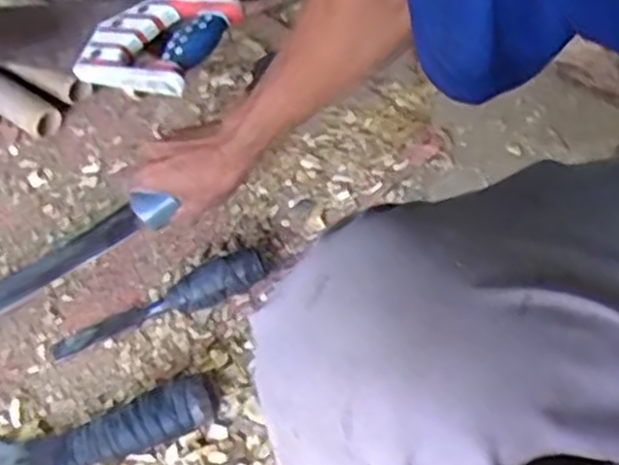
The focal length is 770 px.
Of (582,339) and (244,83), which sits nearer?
(582,339)

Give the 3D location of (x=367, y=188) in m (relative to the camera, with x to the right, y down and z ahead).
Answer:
(0.056, -0.043, 0.733)

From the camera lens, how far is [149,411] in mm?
631

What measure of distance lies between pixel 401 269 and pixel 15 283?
0.584 m

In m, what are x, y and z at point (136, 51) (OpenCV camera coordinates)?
(-0.172, -0.181, 0.771)

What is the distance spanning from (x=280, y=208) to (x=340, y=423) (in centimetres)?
53.1

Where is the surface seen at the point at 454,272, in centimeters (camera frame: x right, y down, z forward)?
(4.1, 1.1, 21.4)

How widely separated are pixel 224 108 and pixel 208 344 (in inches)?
10.08

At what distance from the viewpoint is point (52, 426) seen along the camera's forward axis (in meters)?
0.669

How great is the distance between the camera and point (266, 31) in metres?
0.836

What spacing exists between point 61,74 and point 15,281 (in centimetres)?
21.9

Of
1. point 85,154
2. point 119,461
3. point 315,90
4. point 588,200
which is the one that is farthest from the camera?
point 85,154

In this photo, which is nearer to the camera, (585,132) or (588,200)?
(588,200)

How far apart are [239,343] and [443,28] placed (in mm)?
399

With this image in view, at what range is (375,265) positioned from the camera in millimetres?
218

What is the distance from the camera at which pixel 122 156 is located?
792 mm

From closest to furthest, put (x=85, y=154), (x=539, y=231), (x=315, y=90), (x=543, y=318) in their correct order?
(x=543, y=318)
(x=539, y=231)
(x=315, y=90)
(x=85, y=154)

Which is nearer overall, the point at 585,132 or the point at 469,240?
the point at 469,240

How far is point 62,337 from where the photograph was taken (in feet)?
2.315

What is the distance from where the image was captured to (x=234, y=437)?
25.22 inches

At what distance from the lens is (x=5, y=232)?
767 millimetres

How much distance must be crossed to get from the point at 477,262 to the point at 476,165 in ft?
1.777

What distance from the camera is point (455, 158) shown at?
0.745 meters
